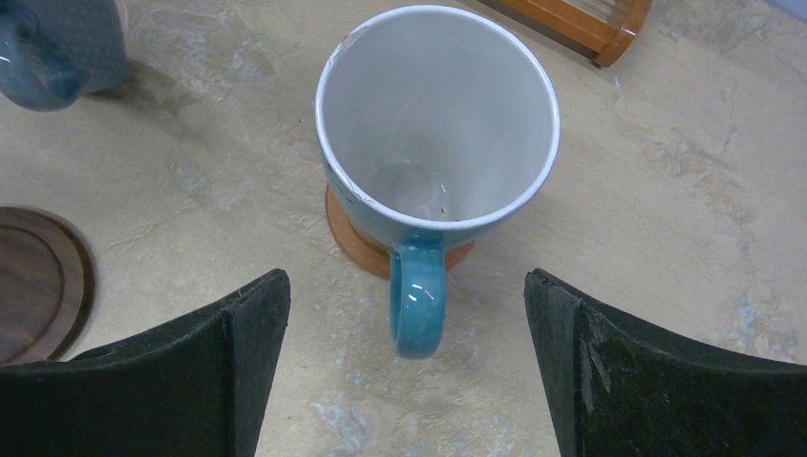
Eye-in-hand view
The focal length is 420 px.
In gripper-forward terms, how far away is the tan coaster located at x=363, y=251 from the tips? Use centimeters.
5.1

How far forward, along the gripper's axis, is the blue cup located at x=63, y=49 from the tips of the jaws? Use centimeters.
7.4

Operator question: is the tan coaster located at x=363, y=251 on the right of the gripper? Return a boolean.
false

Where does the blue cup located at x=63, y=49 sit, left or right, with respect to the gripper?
left

